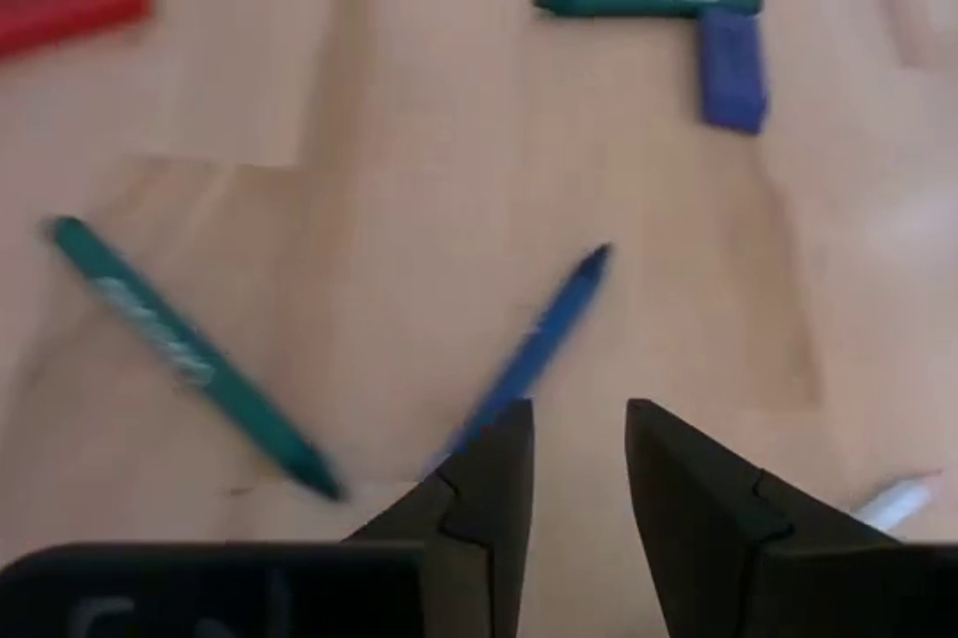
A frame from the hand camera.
### How should the TCP move, along its own three axes, to reach the blue crayon at column 529, row 355?
11 mm left, 2 mm up and 27 mm forward, relative to the hand.

### To get my fingers lined up with the green crayon at column 194, row 355, which way and how far do I move sideways?
Should be 81 mm left.

### Forward gap along the tool axis between gripper tips and the green crayon at column 194, row 355?
13 mm or so.

